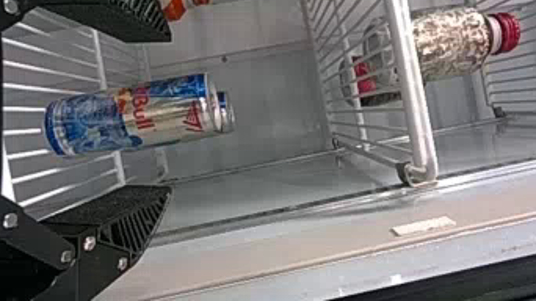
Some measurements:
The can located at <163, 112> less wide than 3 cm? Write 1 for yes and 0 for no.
0

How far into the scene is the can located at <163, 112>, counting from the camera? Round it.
It's 27 cm away.

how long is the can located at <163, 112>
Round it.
14 cm.

